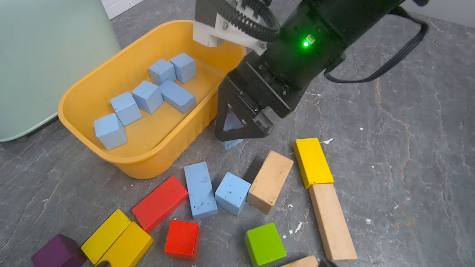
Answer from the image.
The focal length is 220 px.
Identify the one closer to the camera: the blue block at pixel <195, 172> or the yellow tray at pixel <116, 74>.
blue block
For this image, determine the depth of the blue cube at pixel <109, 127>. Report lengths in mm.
287
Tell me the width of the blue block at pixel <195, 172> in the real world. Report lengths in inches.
1.1
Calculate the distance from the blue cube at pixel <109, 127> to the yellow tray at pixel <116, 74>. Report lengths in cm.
8.5
